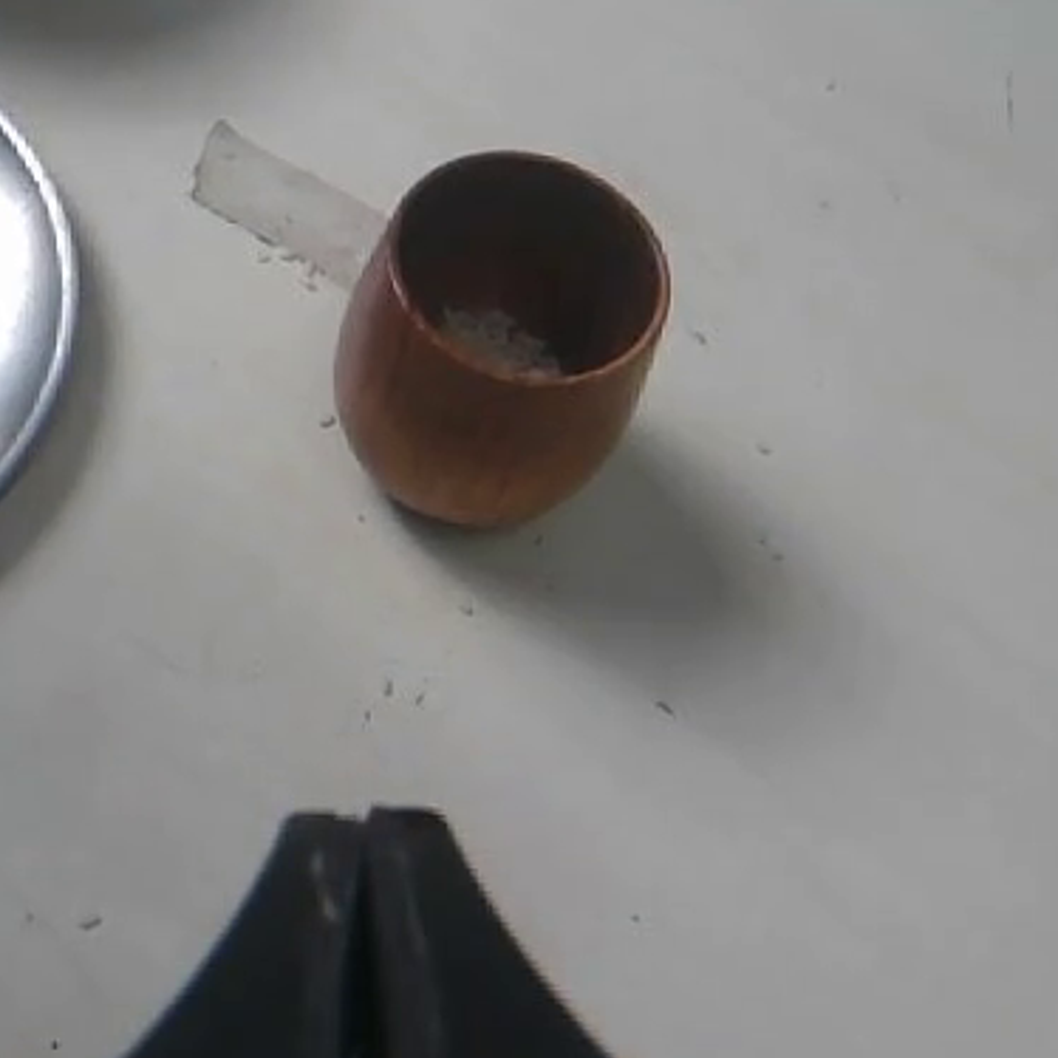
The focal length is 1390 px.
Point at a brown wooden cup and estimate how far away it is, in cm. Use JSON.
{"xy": [476, 439], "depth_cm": 31.3}
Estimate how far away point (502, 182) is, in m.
0.330
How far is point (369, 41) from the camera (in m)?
0.441
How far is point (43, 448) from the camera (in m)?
0.358
